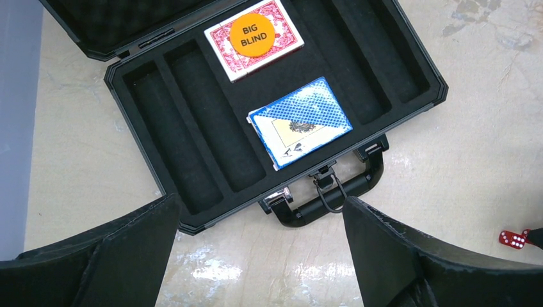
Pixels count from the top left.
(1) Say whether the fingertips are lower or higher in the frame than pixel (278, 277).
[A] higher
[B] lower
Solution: A
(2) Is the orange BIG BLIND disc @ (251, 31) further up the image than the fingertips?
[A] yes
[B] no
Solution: A
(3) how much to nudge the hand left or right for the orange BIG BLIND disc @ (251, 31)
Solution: 18mm to the left
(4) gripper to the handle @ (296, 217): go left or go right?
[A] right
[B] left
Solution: A
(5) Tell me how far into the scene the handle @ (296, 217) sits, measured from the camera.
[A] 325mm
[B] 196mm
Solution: A
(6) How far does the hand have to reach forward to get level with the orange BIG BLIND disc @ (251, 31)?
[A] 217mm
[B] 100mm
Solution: A
